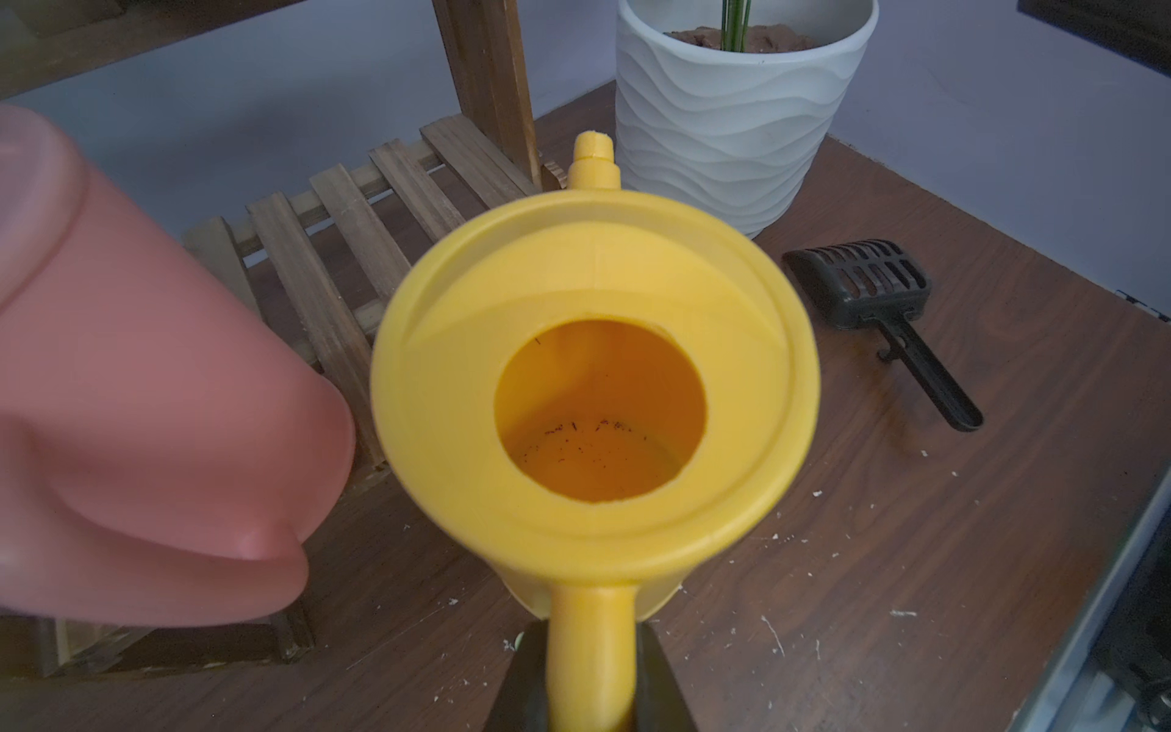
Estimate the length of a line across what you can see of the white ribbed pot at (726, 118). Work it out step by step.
Actual size ~ 18.0 cm
Edges: (616, 118), (831, 118)
Size in the image = 831 - 616 = 215 px
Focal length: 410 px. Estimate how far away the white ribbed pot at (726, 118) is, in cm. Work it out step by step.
Depth = focal length * actual size / size in the image = 410 * 18.0 / 215 = 34.3 cm
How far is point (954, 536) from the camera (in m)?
0.315
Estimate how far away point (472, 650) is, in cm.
28.5
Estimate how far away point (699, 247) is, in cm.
10.0
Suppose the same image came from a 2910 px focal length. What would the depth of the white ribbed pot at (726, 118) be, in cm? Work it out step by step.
Depth = focal length * actual size / size in the image = 2910 * 18.0 / 215 = 243.6 cm
